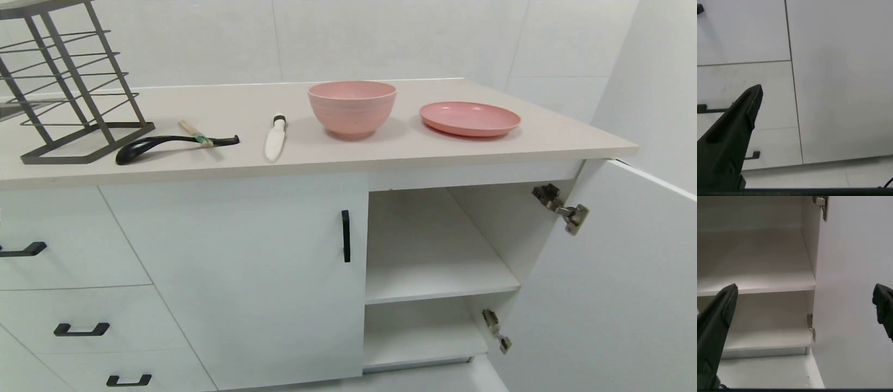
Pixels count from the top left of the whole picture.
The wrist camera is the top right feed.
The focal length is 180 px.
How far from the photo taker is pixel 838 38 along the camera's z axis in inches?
13.93

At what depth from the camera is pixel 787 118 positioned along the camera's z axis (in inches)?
19.76

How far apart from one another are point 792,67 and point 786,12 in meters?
0.114

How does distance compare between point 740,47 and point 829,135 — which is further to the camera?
point 829,135

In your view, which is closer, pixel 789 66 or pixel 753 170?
pixel 789 66

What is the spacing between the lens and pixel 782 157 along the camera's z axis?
62.8cm

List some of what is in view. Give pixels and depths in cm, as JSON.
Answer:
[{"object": "closed door", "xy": [863, 81], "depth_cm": 42.3}]

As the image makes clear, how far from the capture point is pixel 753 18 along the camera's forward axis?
333mm

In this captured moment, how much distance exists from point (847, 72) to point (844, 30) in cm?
9.8

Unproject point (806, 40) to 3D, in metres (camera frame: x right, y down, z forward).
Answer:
(0.024, -0.115, 0.357)

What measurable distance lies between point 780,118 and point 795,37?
234 millimetres

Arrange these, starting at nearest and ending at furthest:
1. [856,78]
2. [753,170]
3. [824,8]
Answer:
[824,8] < [856,78] < [753,170]

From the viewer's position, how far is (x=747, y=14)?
12.98 inches

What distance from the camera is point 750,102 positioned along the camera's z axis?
0.113 m

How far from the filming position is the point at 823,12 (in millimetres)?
323

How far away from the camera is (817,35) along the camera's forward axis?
35.0cm

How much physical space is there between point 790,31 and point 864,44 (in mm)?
157

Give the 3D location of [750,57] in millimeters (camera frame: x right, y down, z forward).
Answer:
(-90, -84, 383)
